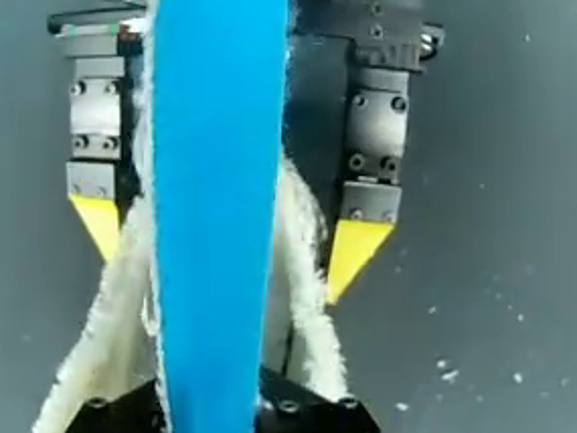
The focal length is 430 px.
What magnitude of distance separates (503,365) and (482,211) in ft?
0.25

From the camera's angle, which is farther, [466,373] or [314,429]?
[466,373]

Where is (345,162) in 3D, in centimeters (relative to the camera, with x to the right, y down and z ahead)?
(1.9, -1.8, 14.2)

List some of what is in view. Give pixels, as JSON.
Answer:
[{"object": "blue insole", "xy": [219, 118]}]

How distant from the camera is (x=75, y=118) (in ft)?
0.46

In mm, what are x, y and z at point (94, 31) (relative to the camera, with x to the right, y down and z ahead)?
(-68, -67, 132)

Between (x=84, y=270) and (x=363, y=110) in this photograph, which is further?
(x=84, y=270)

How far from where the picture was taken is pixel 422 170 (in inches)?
7.68

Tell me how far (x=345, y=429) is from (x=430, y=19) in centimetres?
21.0

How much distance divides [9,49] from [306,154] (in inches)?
7.47

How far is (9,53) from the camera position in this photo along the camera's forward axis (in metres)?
0.20

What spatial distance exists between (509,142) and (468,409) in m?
0.13

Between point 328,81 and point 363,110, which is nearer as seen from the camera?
point 363,110

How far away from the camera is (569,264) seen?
7.49 inches

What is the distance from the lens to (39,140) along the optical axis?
195mm

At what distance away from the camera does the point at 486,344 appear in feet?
0.60

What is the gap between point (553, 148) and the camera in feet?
0.66

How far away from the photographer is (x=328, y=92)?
0.20 meters
